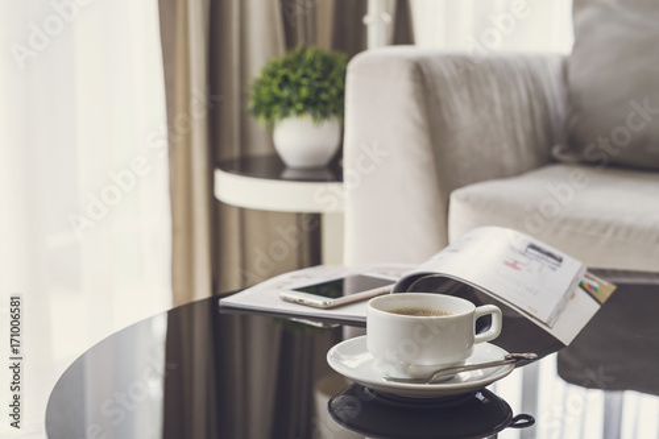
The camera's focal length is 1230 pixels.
| the white coffee cup measured length | 10.7 cm |
| Euclidean the white coffee cup at <425, 332>–the silver teaspoon at <464, 368> | 4.2 cm |
| bigger (the open magazine or the white saucer) | the open magazine |
